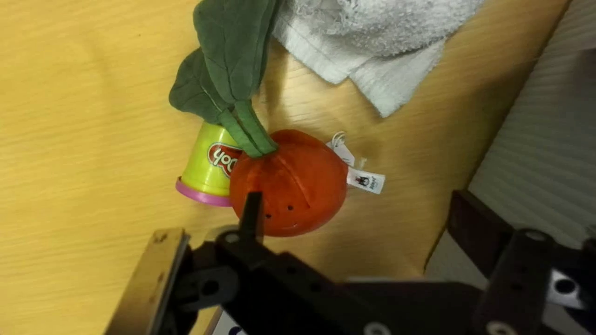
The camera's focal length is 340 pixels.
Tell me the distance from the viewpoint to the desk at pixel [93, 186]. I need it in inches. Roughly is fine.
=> Estimated at 12 in.
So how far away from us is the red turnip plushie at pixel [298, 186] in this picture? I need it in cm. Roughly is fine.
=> It's about 20 cm away.
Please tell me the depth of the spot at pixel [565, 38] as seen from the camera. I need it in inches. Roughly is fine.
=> About 8 in from the camera.
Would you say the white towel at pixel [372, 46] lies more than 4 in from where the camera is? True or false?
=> true
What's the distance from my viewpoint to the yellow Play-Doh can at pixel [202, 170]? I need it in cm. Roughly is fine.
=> Looks like 24 cm.
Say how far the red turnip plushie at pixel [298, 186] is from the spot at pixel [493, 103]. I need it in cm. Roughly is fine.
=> approx 16 cm
